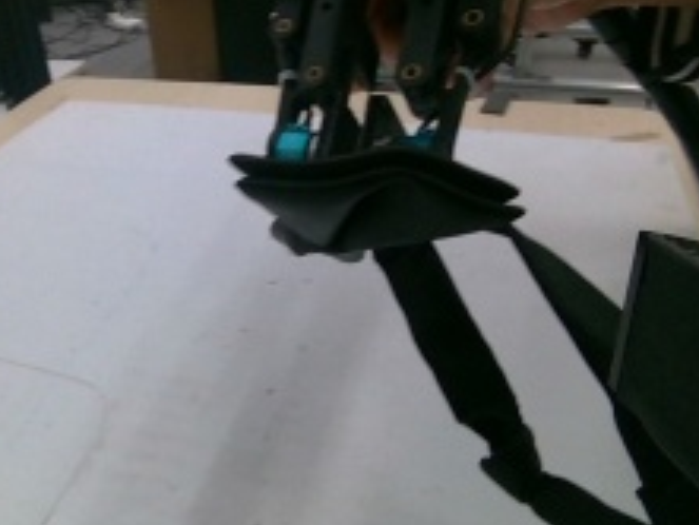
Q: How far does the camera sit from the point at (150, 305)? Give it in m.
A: about 0.364 m
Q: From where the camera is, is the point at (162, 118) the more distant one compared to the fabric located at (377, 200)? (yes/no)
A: yes
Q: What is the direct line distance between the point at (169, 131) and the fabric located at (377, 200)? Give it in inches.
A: about 17.9 in
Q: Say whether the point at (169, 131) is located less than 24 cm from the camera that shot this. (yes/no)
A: no
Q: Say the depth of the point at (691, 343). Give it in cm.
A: about 9.0 cm
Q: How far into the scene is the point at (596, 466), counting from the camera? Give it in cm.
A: about 29.8 cm
